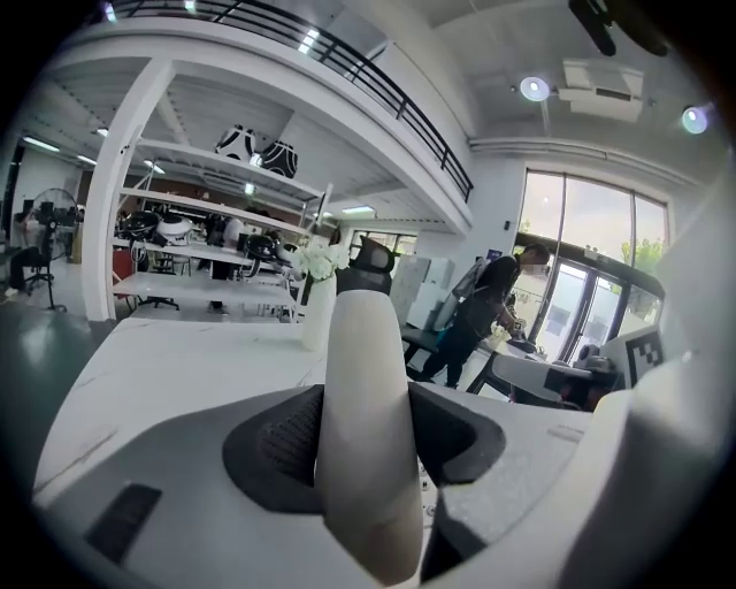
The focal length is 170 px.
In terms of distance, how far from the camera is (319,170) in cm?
291.9

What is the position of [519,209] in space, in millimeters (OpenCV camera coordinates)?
(3156, -1778, 2683)

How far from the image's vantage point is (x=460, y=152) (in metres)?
2.969

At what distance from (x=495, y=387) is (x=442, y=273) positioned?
108.62 inches

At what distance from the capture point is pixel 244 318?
2.284 meters

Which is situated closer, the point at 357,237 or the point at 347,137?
the point at 347,137

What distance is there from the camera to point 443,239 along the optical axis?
12.743ft

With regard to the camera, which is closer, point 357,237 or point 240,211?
point 240,211

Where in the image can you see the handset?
[361,344]

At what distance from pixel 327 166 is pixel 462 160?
304.1cm

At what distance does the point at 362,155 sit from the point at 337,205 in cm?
222.1

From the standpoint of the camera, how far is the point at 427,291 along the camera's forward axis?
3.675 m

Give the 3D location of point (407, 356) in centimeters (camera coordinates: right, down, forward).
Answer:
(27.3, 39.6, 109.3)

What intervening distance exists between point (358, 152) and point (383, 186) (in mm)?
845

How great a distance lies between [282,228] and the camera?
5.091 ft

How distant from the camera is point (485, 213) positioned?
10.460ft

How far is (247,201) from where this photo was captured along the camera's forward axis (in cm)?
466.3
